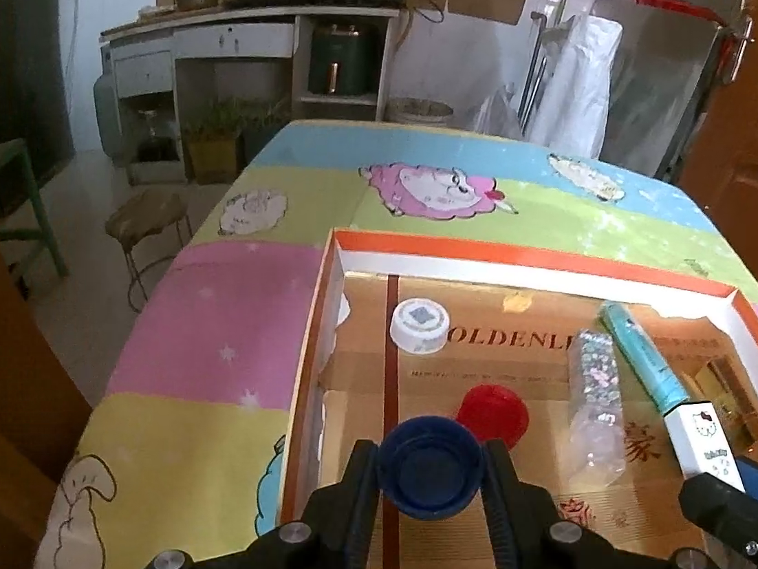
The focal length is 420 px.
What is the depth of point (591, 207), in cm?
36.5
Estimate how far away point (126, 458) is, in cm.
14.5
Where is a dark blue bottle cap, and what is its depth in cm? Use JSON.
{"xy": [428, 476], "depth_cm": 11.8}
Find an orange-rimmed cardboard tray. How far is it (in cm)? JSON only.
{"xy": [534, 261], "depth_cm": 24.5}
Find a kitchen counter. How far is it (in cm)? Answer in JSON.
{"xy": [245, 27], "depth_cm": 103.8}
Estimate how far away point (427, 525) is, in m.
0.15
